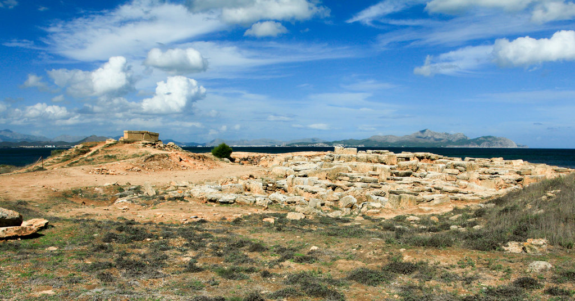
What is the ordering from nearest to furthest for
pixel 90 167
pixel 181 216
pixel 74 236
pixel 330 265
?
pixel 330 265
pixel 74 236
pixel 181 216
pixel 90 167

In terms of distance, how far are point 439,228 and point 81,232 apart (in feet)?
32.9

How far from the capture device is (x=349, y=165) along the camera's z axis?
20.1 m

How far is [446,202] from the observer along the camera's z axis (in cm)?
1411

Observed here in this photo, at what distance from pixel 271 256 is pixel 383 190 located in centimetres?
909

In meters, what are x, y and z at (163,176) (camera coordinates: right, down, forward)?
(-8.22, 1.71, 21.78)

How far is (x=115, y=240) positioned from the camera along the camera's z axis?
819 cm

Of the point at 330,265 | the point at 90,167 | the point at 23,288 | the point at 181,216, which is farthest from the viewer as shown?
the point at 90,167

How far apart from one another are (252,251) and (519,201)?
9298mm

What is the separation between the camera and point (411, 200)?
552 inches

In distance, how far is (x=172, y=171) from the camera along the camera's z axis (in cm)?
2447

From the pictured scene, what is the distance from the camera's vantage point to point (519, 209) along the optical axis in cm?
999

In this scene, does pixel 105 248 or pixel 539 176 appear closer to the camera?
pixel 105 248

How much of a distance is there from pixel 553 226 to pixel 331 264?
5392mm

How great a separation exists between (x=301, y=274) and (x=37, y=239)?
6.32 metres

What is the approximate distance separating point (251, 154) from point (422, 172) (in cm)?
2817

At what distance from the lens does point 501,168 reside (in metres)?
20.7

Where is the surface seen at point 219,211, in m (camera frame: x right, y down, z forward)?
(-2.55, 2.28, 12.41)

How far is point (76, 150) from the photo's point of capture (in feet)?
93.1

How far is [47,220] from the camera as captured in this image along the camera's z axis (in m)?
8.69

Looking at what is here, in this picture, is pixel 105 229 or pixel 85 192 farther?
pixel 85 192

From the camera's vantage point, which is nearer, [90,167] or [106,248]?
[106,248]

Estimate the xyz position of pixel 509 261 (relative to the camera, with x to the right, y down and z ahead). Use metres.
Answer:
(4.35, 2.18, 6.45)
